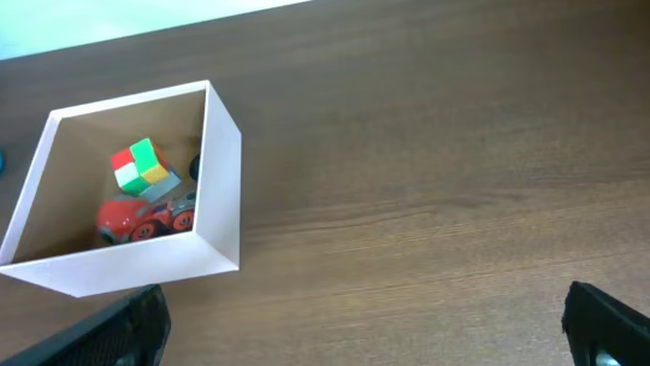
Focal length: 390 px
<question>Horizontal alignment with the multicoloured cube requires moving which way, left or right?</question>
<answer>Left, that's it.</answer>
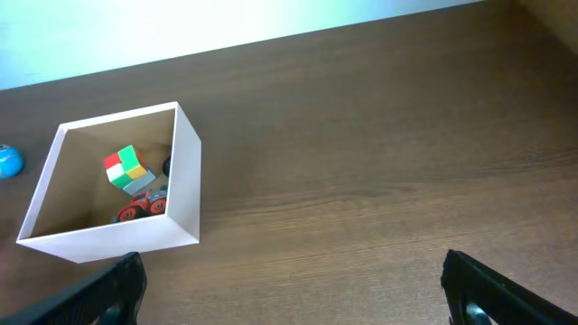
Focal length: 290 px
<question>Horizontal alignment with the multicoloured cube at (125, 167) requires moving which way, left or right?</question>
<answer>Left, that's it.</answer>
